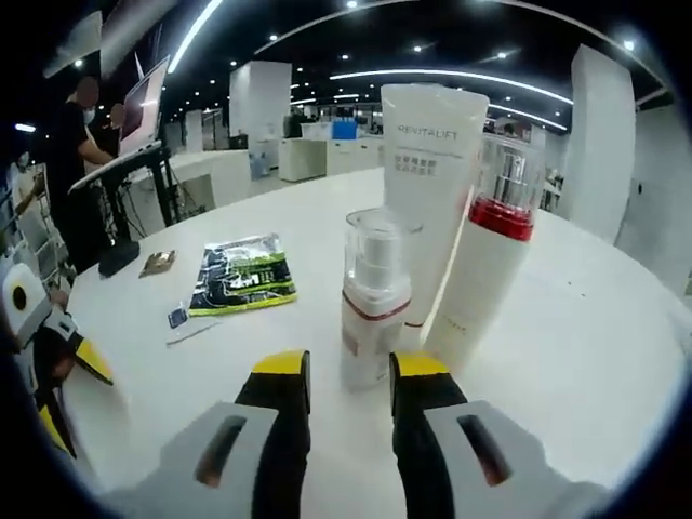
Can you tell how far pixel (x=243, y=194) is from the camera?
185 cm.
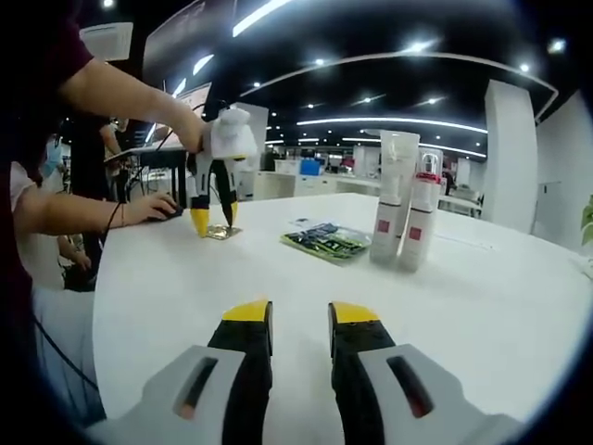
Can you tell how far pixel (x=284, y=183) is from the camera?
377 cm.
